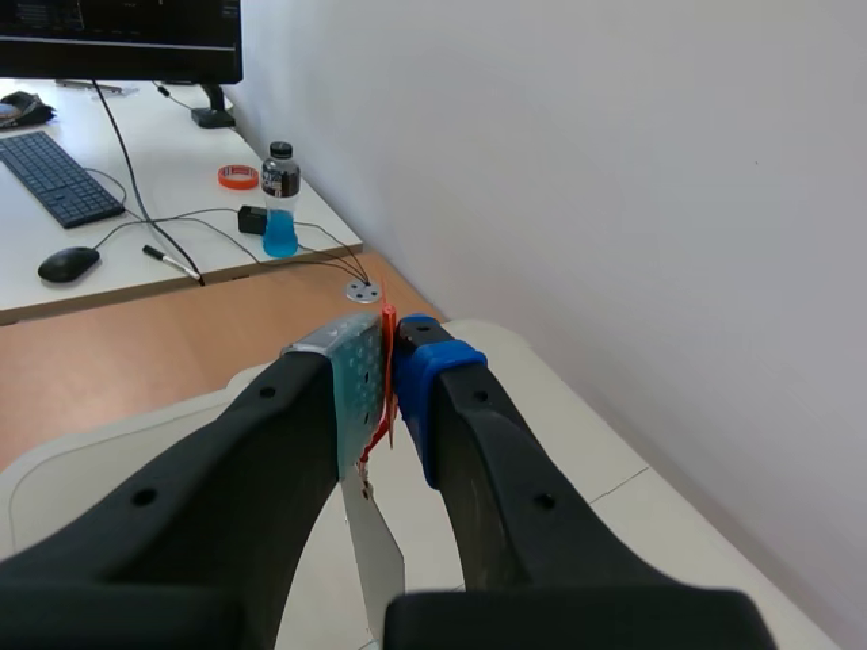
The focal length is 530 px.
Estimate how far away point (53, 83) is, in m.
1.467
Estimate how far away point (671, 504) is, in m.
0.515
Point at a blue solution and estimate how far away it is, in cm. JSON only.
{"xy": [281, 240], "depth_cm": 105.2}
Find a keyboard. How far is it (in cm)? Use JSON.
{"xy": [56, 179], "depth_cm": 109.1}
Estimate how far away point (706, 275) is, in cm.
59.4
